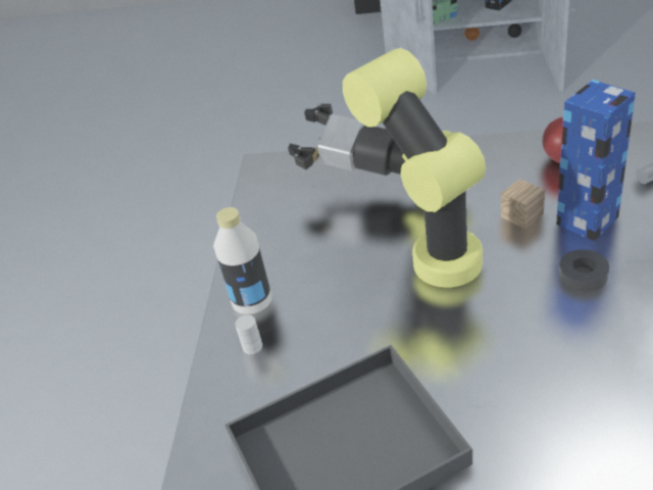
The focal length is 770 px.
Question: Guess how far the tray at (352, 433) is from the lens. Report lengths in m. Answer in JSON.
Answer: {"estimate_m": 0.946}

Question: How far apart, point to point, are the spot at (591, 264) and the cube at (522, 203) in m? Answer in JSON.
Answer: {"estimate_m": 0.138}

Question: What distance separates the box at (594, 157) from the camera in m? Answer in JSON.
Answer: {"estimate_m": 1.056}

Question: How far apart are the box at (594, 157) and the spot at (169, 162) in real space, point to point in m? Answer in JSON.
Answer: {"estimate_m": 1.983}

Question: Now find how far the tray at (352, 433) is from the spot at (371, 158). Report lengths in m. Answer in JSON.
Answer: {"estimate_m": 0.472}

